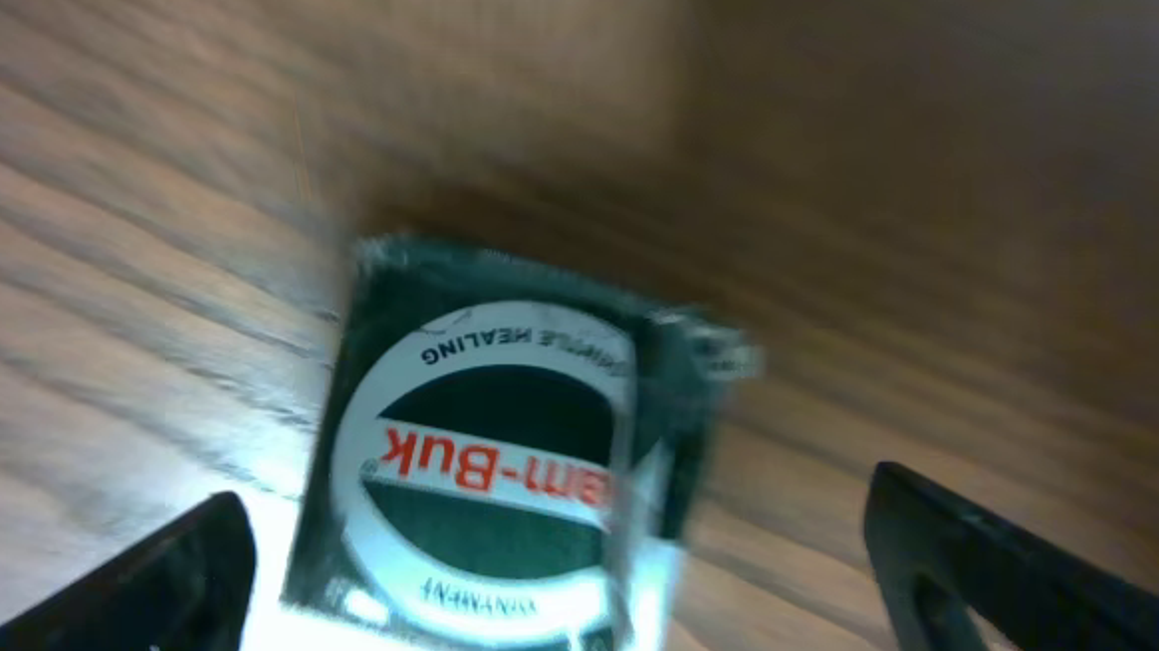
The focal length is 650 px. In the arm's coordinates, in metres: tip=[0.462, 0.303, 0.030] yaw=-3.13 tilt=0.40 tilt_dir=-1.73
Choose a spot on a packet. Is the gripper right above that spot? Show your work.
Packet: at (528, 387)
Going straight down, the gripper lands at: (539, 529)
Gap right in the picture ≈ -0.002 m
Gap up in the picture ≈ 0.022 m
Picture right, in the arm's axes = (cos(yaw), sin(yaw)) = (cos(-3.13), sin(-3.13)) = (-1.000, -0.012)
Picture up, in the arm's axes = (-sin(yaw), cos(yaw)) = (0.012, -1.000)
Move = gap right × picture right + gap up × picture up = -0.002 × (-1.000, -0.012) + 0.022 × (0.012, -1.000) = (0.002, -0.022) m
Goal = tip + move = (0.462, 0.303) + (0.002, -0.022) = (0.464, 0.281) m
Distance to move = √(0.002² + (-0.022)²) = 0.022 m
Lined up (within 0.02 m)? 0.022 ≥ 0.02, so no
